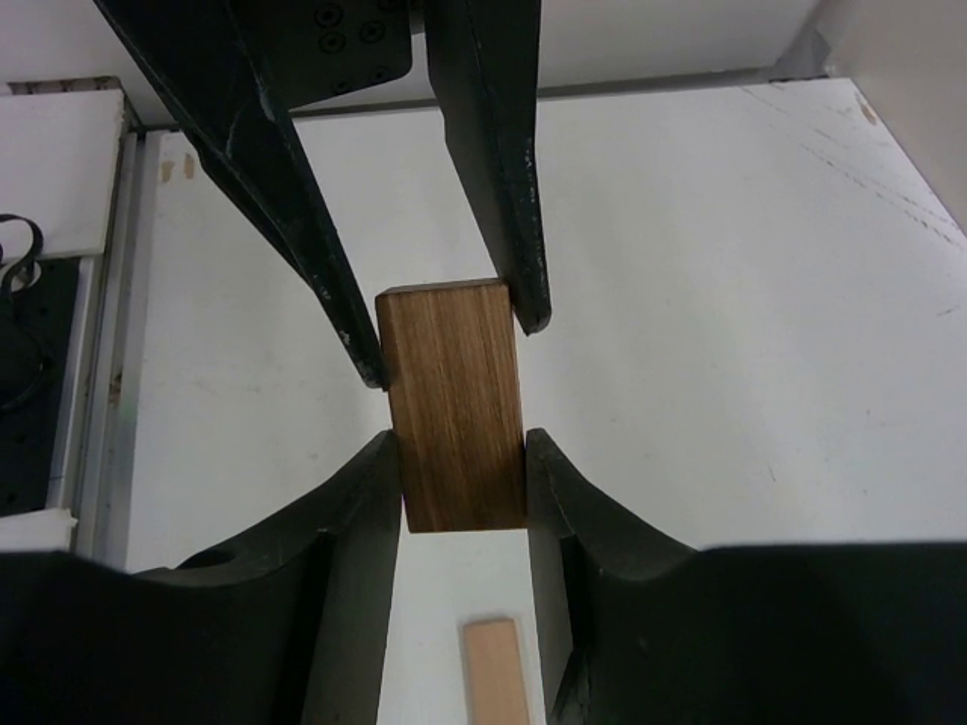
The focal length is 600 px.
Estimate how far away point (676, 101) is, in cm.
59.1
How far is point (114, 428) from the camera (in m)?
0.405
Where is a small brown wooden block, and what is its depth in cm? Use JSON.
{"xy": [447, 333], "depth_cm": 13.6}
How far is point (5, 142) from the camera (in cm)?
51.0
